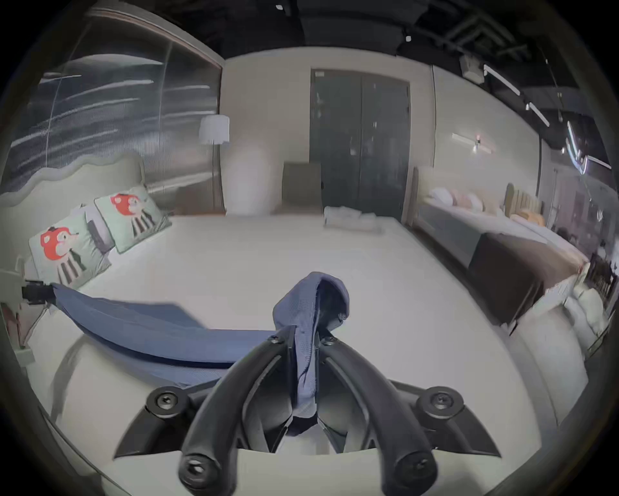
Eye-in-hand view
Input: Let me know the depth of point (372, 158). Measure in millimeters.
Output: 2301 mm
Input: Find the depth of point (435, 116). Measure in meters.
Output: 1.862 m
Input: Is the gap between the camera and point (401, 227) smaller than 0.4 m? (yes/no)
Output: no
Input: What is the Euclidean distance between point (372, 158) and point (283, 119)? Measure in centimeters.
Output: 135.9 cm
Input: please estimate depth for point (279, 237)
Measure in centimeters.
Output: 77.9 cm
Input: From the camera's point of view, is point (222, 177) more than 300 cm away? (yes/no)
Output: no
